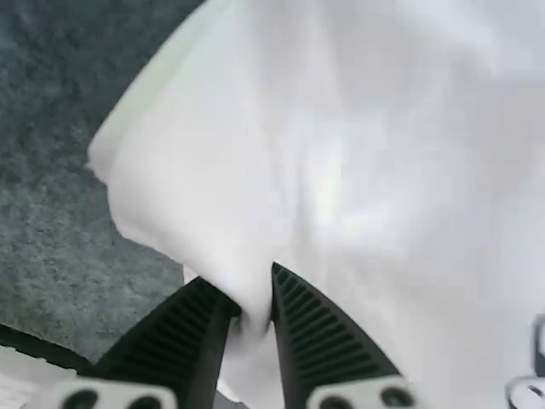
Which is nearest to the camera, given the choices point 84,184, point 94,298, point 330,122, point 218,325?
point 218,325

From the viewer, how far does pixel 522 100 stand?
0.13 meters

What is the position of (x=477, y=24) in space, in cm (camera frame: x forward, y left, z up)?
(11.6, -5.9, 5.4)

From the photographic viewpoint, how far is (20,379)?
18.8 centimetres

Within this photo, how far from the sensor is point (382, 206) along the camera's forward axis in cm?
13.9

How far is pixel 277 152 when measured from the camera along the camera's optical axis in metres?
0.13

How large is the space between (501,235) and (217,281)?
10.4 cm

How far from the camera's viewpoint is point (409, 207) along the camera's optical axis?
139 millimetres

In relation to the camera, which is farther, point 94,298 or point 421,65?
point 94,298

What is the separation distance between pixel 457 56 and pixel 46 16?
0.421ft

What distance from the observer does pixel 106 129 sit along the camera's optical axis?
13.5 centimetres

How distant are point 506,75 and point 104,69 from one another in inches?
5.11

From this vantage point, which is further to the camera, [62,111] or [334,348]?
[62,111]

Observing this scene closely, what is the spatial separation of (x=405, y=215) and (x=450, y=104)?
41 millimetres

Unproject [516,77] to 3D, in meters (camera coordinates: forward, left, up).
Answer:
(0.123, -0.076, 0.041)

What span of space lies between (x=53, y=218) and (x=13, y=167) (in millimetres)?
24

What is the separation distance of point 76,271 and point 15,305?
43mm

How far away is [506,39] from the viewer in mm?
118

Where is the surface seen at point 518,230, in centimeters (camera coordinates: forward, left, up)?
(14.1, -8.7, -0.9)

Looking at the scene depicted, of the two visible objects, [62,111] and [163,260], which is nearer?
[62,111]

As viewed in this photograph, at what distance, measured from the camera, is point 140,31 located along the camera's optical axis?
0.12m

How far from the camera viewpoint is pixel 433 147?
129mm

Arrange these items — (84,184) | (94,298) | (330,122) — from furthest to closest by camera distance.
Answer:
(94,298), (84,184), (330,122)
